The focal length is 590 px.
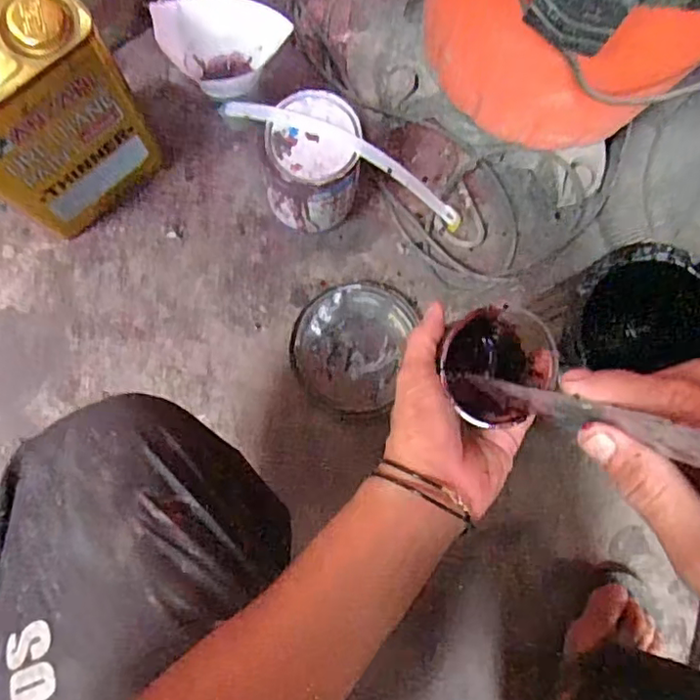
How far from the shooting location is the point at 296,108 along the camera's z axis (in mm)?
567

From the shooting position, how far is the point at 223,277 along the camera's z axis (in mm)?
675

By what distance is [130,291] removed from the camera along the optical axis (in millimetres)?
666

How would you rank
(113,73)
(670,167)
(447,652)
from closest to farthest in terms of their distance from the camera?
(113,73) < (447,652) < (670,167)

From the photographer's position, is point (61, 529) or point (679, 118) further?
point (679, 118)

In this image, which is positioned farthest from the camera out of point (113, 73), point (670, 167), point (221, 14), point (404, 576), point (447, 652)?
point (670, 167)

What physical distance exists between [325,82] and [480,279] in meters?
0.295

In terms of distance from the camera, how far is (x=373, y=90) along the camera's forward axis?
2.297 ft

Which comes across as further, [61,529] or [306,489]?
[306,489]

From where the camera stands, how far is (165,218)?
2.199 ft

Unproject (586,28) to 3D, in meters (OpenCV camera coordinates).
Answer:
(0.166, -0.225, 0.413)

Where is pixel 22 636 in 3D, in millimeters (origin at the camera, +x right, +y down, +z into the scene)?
(-183, 160, 330)

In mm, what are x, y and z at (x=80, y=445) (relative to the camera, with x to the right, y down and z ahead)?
(-165, 58, 361)

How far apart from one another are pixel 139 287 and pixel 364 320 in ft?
0.846

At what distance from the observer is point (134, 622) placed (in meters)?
0.332

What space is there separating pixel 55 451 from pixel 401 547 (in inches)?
8.53

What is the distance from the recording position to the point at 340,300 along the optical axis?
676 mm

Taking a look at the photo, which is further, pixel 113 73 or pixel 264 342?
pixel 264 342

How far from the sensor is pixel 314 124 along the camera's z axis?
567mm

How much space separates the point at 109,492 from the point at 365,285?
0.404m

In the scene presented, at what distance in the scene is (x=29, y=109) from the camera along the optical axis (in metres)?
0.459

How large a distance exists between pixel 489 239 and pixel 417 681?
1.660ft

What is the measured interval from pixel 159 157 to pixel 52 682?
21.15 inches
